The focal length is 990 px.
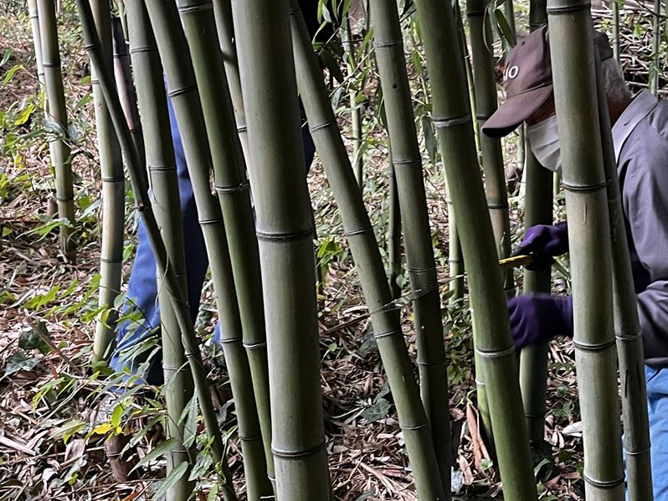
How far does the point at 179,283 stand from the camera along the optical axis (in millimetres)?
1349

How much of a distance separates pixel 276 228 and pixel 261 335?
427 mm

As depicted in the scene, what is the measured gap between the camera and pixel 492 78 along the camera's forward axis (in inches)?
66.8

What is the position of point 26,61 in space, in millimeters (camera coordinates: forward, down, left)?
(4967, -931, 1507)

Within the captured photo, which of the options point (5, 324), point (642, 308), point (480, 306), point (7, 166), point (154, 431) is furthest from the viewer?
point (7, 166)

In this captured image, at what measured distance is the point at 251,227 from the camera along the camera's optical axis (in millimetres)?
1234

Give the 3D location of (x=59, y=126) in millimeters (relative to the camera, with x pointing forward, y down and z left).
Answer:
(2656, -326, 719)

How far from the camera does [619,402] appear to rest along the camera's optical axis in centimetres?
125

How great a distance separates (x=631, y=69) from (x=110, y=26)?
2.91m

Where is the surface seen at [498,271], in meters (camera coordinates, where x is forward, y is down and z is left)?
(1.12, 0.02, -0.19)

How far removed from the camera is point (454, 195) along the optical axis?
42.8 inches

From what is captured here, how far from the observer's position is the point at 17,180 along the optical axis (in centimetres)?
342

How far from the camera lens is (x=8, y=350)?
2.48 meters

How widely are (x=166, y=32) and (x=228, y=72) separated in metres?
0.28

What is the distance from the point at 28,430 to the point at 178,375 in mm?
630

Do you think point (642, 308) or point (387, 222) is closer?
point (642, 308)

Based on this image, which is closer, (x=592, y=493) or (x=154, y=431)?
(x=592, y=493)

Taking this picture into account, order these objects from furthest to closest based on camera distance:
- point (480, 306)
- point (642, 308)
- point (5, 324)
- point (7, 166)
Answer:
1. point (7, 166)
2. point (5, 324)
3. point (642, 308)
4. point (480, 306)

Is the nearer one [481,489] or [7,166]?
[481,489]

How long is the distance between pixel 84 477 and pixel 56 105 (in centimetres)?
114

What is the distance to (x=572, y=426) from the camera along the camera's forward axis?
6.94 feet

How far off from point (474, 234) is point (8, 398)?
1542 millimetres

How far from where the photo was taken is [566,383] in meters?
2.37
